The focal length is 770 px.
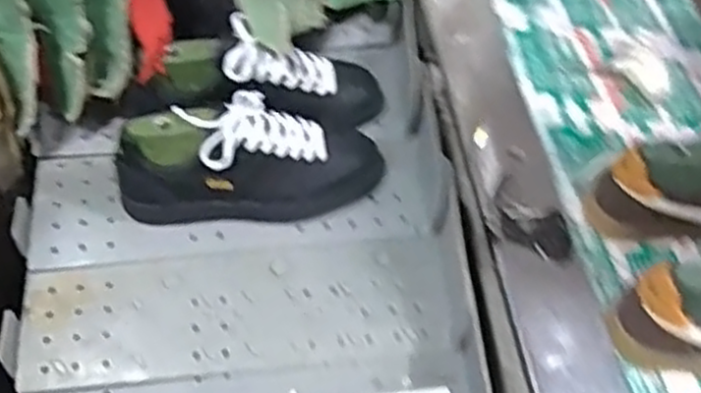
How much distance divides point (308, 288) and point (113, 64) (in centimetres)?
28.4

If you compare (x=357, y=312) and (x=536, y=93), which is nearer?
(x=357, y=312)

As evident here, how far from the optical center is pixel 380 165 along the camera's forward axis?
740 millimetres

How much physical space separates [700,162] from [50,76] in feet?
2.071

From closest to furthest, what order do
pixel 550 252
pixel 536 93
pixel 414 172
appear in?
pixel 550 252
pixel 414 172
pixel 536 93

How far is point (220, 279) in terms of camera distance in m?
0.705

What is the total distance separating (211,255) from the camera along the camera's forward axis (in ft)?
2.372

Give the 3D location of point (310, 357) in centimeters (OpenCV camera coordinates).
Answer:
(-3.5, 14.1, 67.7)

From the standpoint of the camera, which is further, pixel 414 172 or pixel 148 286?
pixel 414 172

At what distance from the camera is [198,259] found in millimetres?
717

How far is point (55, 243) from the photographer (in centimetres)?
71.0

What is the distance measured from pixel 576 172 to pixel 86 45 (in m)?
0.529

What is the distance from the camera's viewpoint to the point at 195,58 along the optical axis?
71.6 cm

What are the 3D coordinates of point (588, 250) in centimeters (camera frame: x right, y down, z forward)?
(24.6, 5.6, 80.3)

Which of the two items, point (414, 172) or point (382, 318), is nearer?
point (382, 318)

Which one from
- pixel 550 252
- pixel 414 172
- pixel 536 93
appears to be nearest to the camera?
pixel 550 252

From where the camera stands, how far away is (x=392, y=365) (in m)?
0.678

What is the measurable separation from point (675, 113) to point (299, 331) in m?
0.522

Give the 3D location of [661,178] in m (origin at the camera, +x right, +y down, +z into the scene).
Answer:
(0.299, -0.017, 0.748)

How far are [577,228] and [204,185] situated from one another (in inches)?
15.42

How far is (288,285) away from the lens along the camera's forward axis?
710 mm

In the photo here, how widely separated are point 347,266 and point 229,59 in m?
0.221

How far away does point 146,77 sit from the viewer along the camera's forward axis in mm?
707
